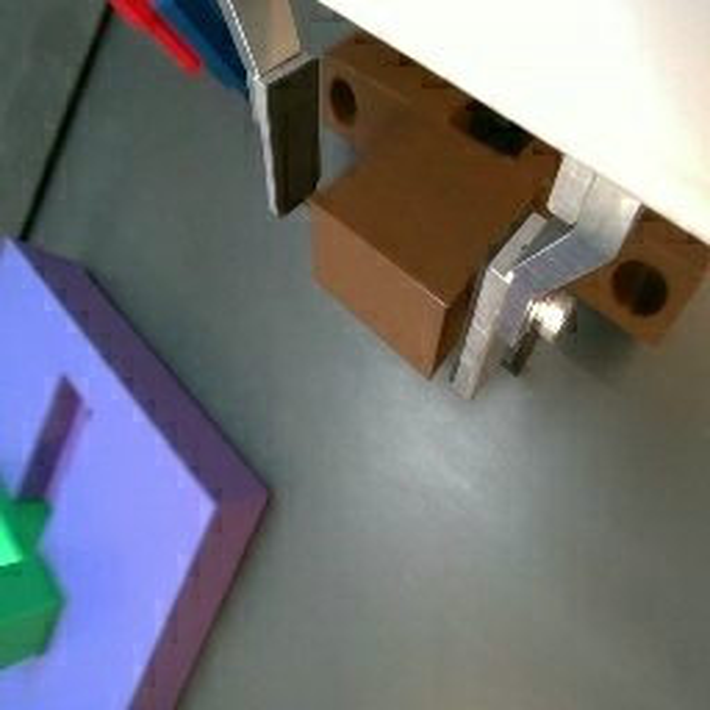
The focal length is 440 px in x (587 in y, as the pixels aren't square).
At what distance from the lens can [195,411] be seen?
0.279m

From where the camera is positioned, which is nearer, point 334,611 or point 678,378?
point 678,378

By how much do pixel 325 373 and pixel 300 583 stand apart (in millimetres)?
93

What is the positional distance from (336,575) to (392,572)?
0.033 meters

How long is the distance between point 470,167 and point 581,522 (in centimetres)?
13.0

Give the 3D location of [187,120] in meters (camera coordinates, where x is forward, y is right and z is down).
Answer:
(0.319, -0.118, -0.132)

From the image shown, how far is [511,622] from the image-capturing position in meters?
0.205

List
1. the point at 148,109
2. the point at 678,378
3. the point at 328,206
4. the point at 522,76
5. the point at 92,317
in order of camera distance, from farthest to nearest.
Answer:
the point at 148,109 > the point at 92,317 > the point at 678,378 > the point at 328,206 > the point at 522,76

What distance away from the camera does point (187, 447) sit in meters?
0.239

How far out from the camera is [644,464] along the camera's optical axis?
0.623ft

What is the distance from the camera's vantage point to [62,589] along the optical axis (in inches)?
9.94

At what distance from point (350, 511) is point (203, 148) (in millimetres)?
217

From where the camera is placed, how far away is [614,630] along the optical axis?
18.9cm

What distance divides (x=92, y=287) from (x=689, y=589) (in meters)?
0.385

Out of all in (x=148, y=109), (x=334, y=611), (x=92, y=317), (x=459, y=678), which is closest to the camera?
(x=459, y=678)

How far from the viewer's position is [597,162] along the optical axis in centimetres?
6.6

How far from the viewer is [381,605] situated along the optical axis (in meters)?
0.231

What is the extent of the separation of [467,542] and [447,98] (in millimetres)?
161

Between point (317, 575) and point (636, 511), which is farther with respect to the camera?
point (317, 575)

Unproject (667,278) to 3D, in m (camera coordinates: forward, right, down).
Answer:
(0.156, 0.116, -0.022)

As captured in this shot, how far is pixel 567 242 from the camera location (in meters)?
0.098

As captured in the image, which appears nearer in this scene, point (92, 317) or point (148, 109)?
point (92, 317)

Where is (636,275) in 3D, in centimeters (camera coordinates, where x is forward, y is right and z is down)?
(18.5, 12.5, -2.7)
